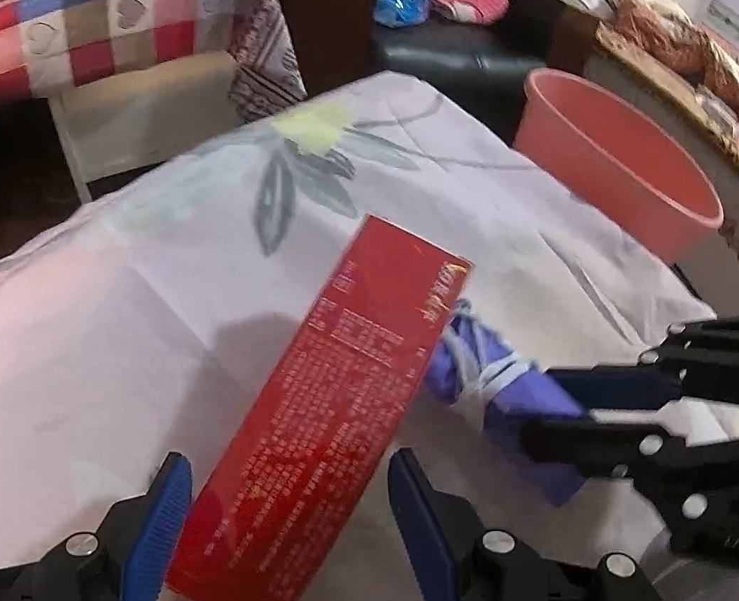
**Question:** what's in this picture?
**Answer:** a long red box covered in small print sits between dark gripper fingers over a pale flowered cloth, with a purple bundle beside it.

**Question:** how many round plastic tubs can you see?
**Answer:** there's just one.

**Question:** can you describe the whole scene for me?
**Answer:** a surface covered with a pale floral cloth has a red printed box and a purple item tied with a light-coloured strip on it, with black and blue gripper parts reaching in. behind it there's a pinkish-red tub, something black and leathery like a sofa, and a cream stool-like piece near a checked fabric with hearts on it.

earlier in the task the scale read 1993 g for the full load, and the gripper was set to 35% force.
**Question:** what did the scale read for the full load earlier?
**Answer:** it read 1993 g.

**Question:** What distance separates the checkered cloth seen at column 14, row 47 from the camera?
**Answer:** 17.3 inches

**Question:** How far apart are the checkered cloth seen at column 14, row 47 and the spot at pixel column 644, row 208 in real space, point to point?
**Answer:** 33.4 inches

